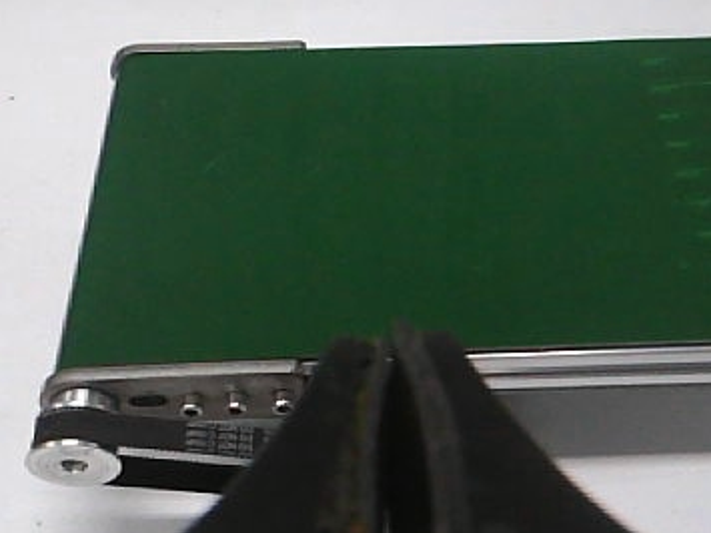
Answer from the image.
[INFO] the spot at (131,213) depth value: 35.4 cm
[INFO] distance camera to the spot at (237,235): 34.7 cm
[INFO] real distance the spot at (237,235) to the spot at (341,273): 4.0 cm
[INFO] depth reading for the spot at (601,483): 36.1 cm
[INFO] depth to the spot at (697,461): 36.6 cm
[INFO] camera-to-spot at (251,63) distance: 40.0 cm
